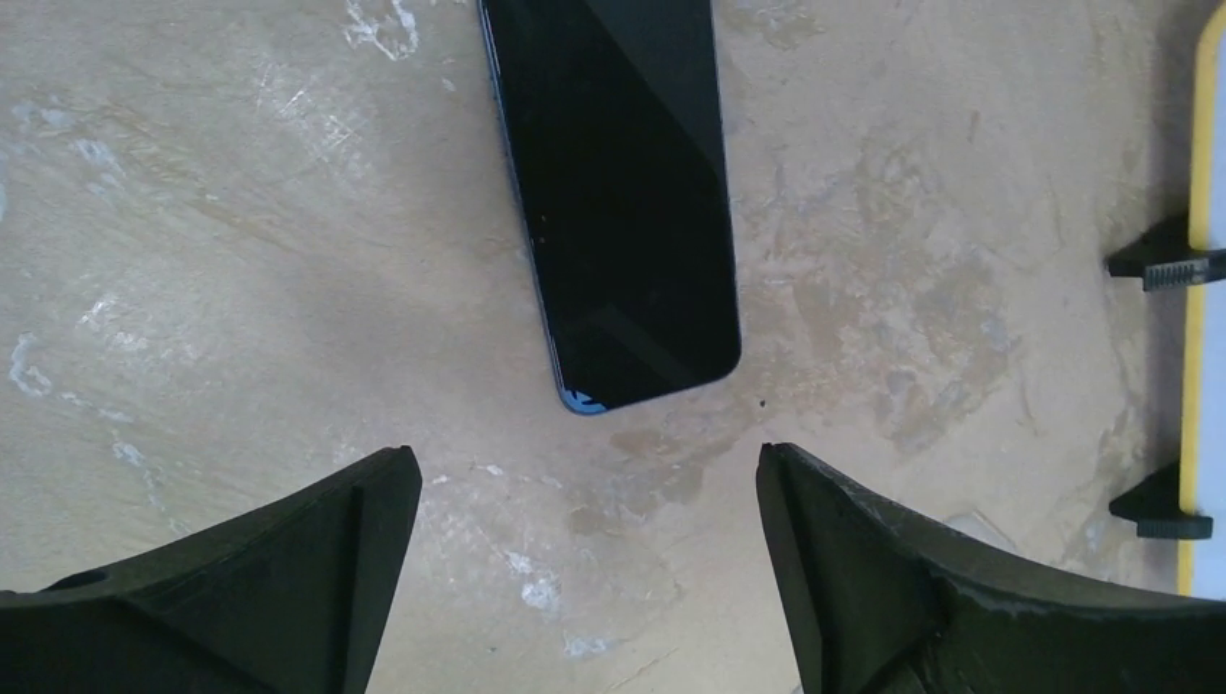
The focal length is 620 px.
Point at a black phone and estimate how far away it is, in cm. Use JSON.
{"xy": [602, 64], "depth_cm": 18.9}
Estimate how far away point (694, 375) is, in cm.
23.2
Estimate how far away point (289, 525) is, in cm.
9.3
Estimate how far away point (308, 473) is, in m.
0.207
